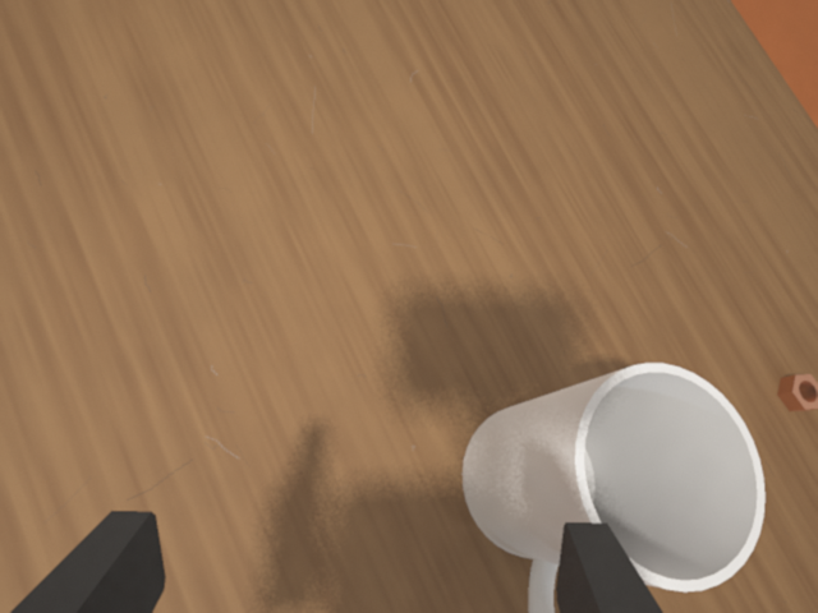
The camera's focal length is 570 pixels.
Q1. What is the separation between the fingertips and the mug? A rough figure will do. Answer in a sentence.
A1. Right now, the mug is 181 mm from the gripper tips.

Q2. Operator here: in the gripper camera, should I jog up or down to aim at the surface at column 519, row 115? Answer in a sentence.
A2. For the fingers to point right at the surface at column 519, row 115, the wrist-cam view says move up.

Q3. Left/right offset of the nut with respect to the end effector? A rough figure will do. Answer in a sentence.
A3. Relative to the jaws, the side-to-side position of the nut is 220 mm to the right.

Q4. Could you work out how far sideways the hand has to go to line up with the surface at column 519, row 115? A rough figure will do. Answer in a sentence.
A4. Centering the tool tip on the surface at column 519, row 115 calls for a sideways translation of 67 mm to the right.

